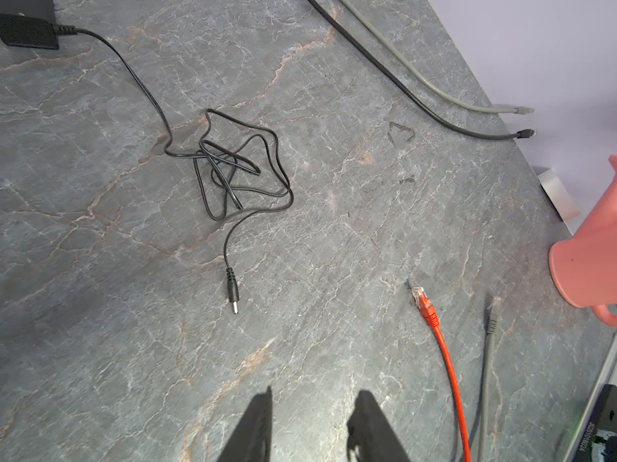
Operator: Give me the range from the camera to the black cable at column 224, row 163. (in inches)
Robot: 10.5
